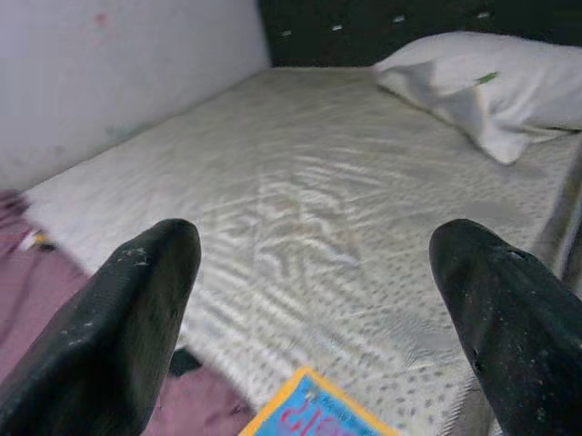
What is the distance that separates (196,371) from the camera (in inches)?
18.77

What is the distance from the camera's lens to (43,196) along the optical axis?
108.5cm

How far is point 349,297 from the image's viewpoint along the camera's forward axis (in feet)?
1.799

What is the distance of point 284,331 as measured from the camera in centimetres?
52.3

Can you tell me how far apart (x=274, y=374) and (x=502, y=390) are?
443 mm

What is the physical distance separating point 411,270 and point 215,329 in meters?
0.311

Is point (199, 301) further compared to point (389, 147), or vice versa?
point (389, 147)

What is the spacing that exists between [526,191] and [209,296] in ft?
1.932

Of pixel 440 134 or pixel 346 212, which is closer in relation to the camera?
pixel 346 212

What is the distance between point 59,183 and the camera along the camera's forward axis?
114.1cm

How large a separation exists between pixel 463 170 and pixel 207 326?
57.9 cm

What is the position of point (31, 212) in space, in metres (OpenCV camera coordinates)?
(-0.718, -0.013, 1.013)

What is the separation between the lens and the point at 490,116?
76.0cm

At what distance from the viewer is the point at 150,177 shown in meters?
1.040

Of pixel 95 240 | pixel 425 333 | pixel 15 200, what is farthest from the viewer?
pixel 15 200

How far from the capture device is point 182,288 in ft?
0.301

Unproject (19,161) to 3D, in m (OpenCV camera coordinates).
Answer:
(-0.846, -0.173, 1.143)

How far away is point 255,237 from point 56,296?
0.371 m

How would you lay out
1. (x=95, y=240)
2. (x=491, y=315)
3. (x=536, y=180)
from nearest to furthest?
(x=491, y=315) → (x=536, y=180) → (x=95, y=240)

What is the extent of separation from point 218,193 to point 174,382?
1.621 ft

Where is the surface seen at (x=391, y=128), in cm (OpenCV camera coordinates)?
(26.3, -23.5, 98.1)

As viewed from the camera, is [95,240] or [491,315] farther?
[95,240]

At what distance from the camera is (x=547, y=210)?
0.615m
